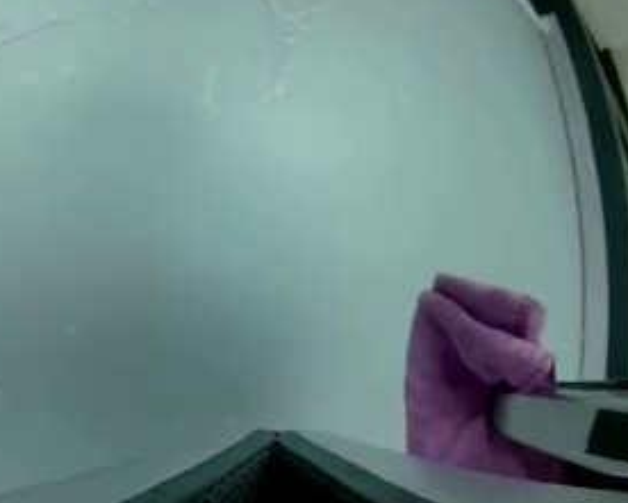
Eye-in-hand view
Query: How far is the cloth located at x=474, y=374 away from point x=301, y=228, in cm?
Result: 15.1 centimeters
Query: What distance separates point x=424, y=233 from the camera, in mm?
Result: 344 millimeters
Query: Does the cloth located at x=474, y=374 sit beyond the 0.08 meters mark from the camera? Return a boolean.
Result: True
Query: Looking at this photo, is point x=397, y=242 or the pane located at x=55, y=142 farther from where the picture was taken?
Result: Point x=397, y=242
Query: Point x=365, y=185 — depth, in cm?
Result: 30.1 centimeters
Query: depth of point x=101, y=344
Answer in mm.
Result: 167 millimeters
